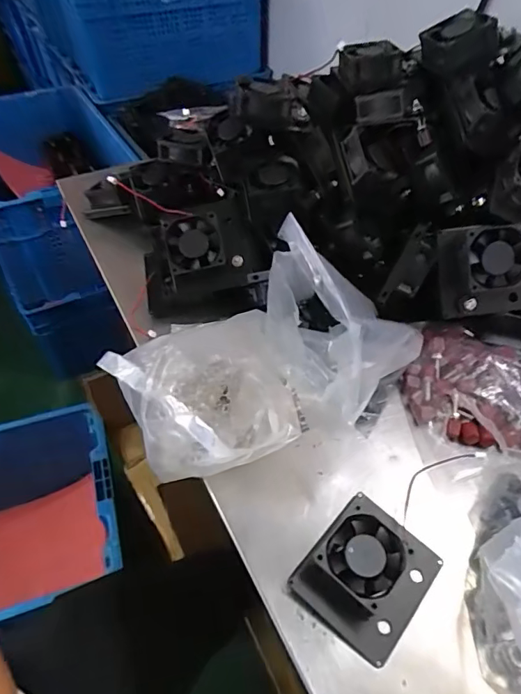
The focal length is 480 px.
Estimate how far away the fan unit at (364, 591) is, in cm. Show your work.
Opposite edges: (320, 537), (414, 615)
Physical size ≈ 9.4 cm
Size in the image = √((414 − 320)² + (615 − 537)²) = 122 px
Distance from the camera = focal length × physical size ÷ size in the image = 480 × 9.4 ÷ 122 = 37.0 cm
